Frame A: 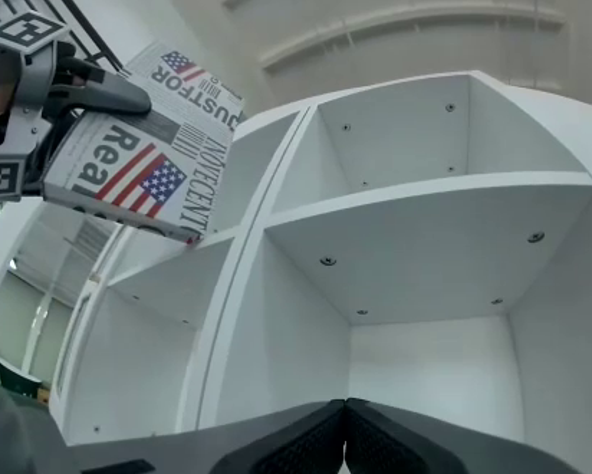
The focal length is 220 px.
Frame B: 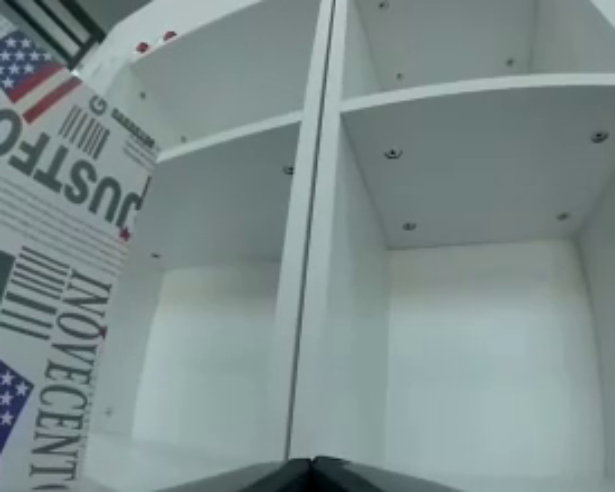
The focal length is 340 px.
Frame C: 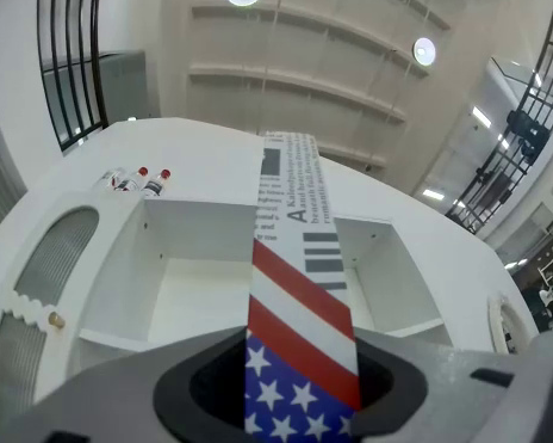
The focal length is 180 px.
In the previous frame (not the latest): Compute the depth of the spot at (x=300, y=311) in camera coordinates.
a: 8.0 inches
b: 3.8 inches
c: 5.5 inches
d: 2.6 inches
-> a: 8.0 inches
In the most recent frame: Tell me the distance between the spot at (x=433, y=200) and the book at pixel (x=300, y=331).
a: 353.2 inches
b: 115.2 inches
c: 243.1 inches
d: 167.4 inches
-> c: 243.1 inches
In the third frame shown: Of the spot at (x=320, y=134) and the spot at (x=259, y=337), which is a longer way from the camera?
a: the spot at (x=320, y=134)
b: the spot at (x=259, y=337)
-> a: the spot at (x=320, y=134)
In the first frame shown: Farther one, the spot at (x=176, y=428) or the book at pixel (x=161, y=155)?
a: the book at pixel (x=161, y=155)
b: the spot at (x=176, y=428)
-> b: the spot at (x=176, y=428)
